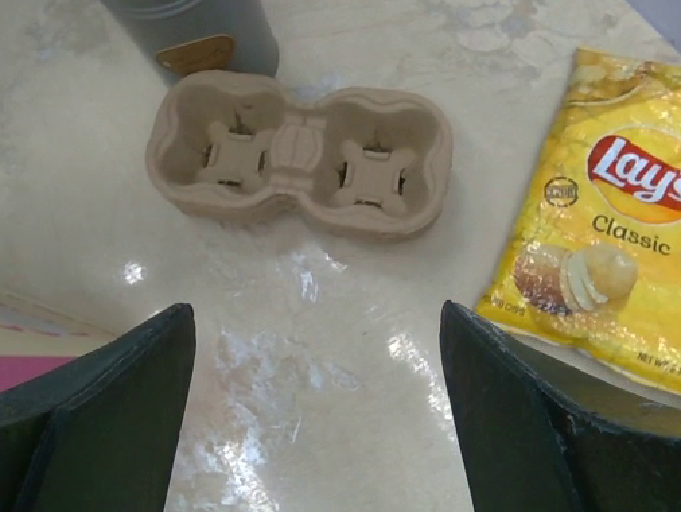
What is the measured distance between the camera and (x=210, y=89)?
0.387 m

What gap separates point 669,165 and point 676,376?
0.509ft

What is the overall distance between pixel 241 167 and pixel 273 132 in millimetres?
38

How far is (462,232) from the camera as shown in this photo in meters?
0.418

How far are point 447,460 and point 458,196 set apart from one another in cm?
19.9

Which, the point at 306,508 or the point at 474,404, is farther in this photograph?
the point at 306,508

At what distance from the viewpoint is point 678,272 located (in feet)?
1.205

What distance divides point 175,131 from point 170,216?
0.089 meters

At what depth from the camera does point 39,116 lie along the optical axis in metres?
0.478

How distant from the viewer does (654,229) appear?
0.379 metres

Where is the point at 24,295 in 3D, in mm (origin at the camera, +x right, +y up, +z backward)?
(-270, -34, -441)

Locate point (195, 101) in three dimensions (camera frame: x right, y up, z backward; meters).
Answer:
(-0.110, 0.117, -0.395)

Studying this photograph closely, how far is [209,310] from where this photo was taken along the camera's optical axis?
42.3cm

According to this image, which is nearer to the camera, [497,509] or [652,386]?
[497,509]

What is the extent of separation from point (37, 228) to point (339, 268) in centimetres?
27.1

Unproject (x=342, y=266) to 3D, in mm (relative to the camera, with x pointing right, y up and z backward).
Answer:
(1, -8, -421)

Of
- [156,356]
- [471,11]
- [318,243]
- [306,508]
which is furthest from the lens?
[471,11]

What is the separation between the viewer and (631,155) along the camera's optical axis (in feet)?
1.308

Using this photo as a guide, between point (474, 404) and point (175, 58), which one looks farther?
point (175, 58)

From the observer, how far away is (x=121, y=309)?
0.430 meters

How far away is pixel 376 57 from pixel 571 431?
1.420 ft

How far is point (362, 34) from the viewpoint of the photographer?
0.465 metres

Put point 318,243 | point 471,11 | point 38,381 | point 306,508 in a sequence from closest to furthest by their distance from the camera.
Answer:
point 38,381 → point 306,508 → point 318,243 → point 471,11
